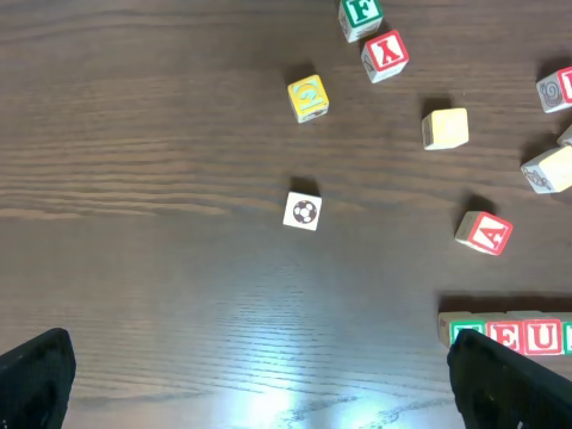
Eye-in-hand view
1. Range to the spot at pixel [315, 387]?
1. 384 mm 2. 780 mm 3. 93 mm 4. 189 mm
1
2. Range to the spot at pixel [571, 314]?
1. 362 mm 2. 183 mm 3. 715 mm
1
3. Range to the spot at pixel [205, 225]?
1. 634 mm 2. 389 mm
2
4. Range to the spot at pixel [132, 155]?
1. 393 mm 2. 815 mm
1
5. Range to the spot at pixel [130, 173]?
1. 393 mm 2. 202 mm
1
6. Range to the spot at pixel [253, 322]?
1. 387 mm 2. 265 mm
1
